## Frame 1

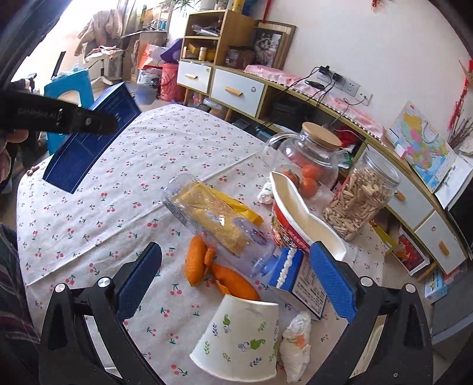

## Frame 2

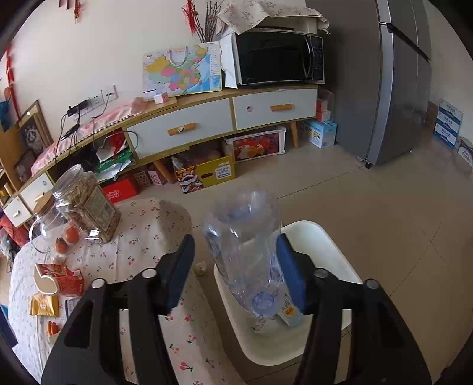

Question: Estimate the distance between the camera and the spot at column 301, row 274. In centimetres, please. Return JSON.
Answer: {"estimate_cm": 7.4}

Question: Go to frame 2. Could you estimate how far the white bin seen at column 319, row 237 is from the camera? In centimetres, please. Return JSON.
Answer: {"estimate_cm": 33.1}

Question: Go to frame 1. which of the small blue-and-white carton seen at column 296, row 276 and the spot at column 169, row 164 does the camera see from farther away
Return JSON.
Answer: {"estimate": "spot at column 169, row 164"}

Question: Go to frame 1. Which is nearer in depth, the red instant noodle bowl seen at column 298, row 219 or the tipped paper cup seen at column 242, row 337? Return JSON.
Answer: {"estimate": "tipped paper cup"}

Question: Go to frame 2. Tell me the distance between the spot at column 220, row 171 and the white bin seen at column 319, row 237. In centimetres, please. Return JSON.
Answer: {"estimate_cm": 60.5}

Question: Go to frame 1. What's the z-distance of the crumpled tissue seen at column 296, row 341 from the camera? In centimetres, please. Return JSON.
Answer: {"estimate_cm": 14.5}

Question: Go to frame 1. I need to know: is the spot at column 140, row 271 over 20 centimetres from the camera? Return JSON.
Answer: {"estimate": false}

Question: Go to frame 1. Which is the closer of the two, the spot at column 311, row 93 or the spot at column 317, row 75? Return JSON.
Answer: {"estimate": "spot at column 311, row 93"}

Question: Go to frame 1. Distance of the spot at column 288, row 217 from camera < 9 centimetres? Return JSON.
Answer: {"estimate": false}

